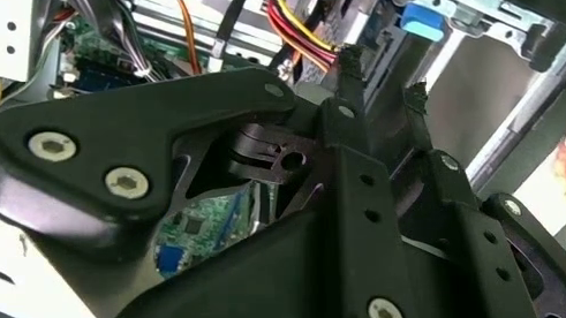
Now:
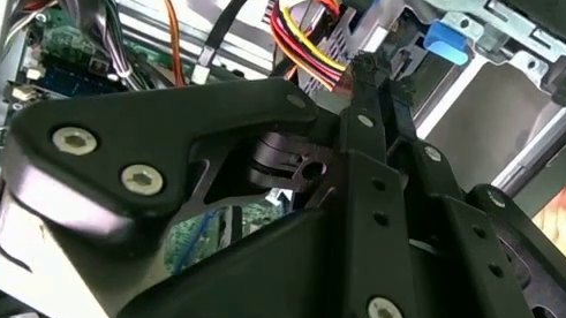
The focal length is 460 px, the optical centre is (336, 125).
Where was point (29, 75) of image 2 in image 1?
[66, 78]
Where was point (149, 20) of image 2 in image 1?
[166, 18]
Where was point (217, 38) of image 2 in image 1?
[227, 29]
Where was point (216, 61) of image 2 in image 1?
[230, 50]
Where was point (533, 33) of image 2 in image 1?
[501, 7]
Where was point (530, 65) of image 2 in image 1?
[508, 34]
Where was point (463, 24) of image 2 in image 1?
[436, 3]
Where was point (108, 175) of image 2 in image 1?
on the gripper
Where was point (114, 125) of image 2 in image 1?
on the gripper
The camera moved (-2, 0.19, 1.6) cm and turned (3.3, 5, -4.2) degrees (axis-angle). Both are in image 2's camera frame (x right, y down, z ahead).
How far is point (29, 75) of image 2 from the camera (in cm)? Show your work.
In image 1: (66, 78)
Lens distortion: small
Corrected for the turn = (66, 78) rotated by (-3.3, -5, 4.2) degrees = (14, 81)
Shift in x = 14 - 29 = -15 px
Pixels from centre = 14 - 336 = -322 px
Depth = (focal length * move right - pixels from centre * move ahead) / shift = (460 * (-2) - (-322) * 1.6) / (-15) = (-920 - (-515.2)) / (-15) = -404.8 / (-15) = 27.0 cm
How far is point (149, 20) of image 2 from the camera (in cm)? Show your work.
In image 1: (166, 18)
Lens distortion: small
Corrected for the turn = (166, 18) rotated by (-3.3, -5, 4.2) degrees = (129, 28)
Shift in x = 129 - 149 = -20 px
Pixels from centre = 129 - 336 = -207 px
Depth = (focal length * move right - pixels from centre * move ahead) / shift = (460 * (-2) - (-207) * 1.6) / (-20) = (-920 - (-331.2)) / (-20) = -588.8 / (-20) = 29.4 cm
